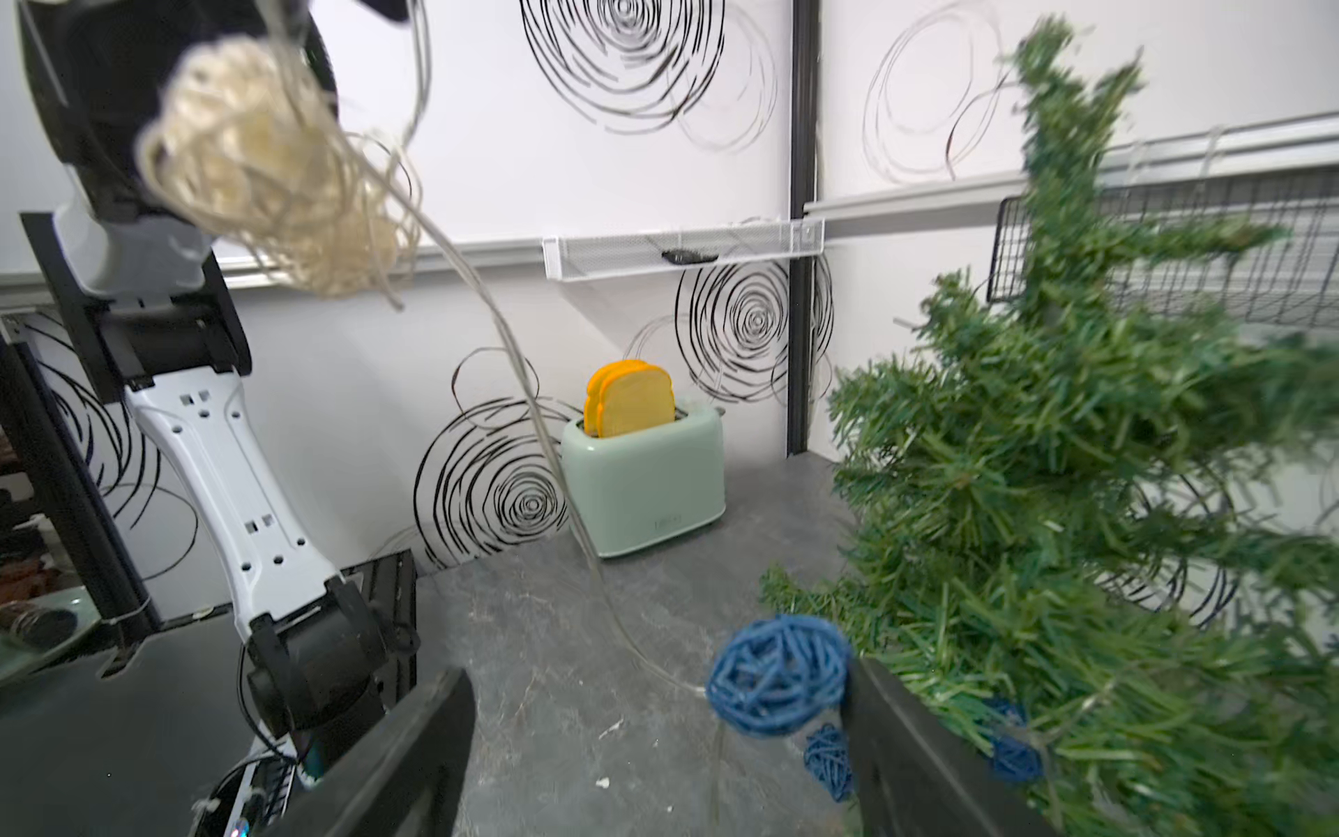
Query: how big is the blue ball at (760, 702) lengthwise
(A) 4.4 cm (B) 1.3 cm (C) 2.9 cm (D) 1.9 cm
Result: C
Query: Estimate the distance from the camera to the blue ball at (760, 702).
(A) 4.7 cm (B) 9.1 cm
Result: B
